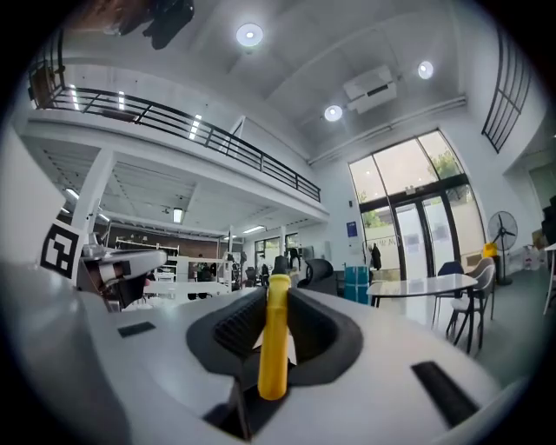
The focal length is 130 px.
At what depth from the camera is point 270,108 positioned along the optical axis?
11.256 feet

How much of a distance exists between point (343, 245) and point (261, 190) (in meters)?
2.94

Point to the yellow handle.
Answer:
[275, 340]

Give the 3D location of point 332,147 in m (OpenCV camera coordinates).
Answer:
(1.952, -2.867, 4.316)

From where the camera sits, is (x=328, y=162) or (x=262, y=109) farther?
(x=328, y=162)

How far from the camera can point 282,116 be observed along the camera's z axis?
3758 mm

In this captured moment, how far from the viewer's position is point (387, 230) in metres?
3.10

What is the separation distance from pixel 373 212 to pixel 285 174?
9.322 feet

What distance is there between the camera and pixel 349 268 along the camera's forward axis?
275.5cm

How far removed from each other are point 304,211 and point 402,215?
2.83 m

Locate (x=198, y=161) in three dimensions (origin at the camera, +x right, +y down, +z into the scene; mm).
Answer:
(-1252, -969, 1726)

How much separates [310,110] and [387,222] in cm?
425.1

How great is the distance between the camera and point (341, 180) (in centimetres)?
410.7

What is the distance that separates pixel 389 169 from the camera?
322.2cm

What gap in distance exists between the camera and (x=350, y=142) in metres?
3.53

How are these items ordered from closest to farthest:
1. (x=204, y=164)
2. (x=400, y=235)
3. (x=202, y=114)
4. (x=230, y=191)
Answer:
(x=204, y=164)
(x=230, y=191)
(x=400, y=235)
(x=202, y=114)

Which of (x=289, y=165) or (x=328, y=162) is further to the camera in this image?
(x=328, y=162)

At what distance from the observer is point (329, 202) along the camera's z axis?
429.1cm
